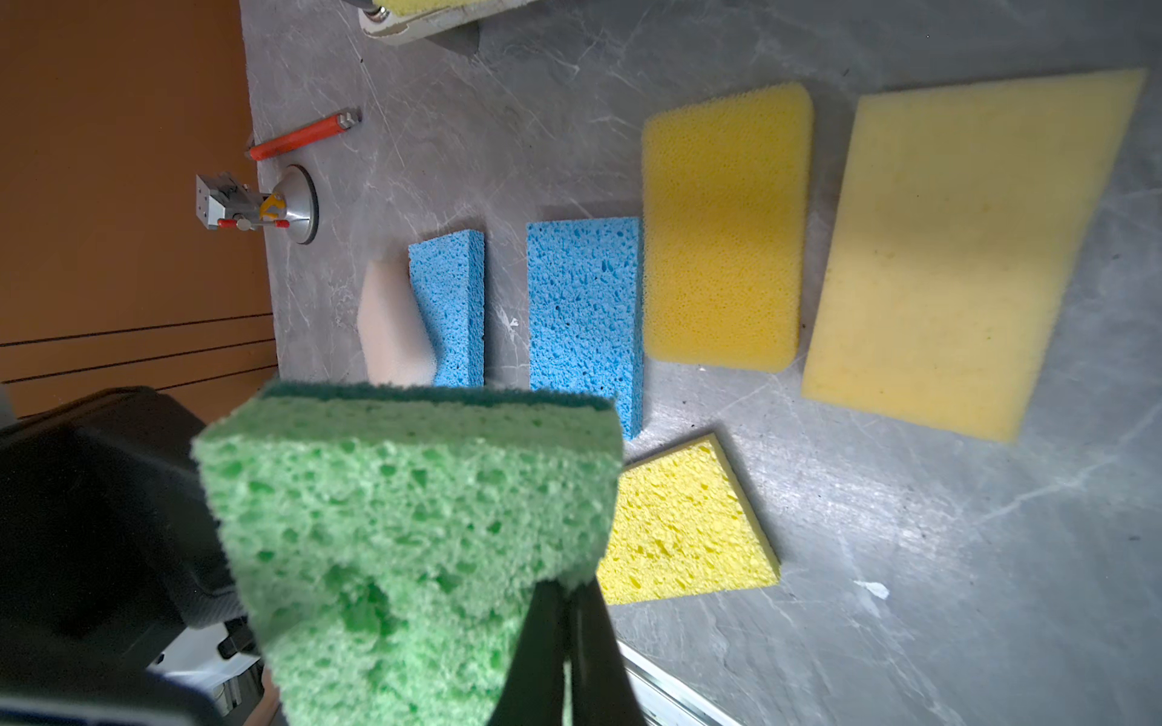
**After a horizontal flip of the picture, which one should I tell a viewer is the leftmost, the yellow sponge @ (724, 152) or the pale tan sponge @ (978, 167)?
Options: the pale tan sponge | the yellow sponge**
the pale tan sponge

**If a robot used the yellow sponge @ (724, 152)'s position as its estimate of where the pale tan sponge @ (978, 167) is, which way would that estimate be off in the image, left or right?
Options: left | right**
left

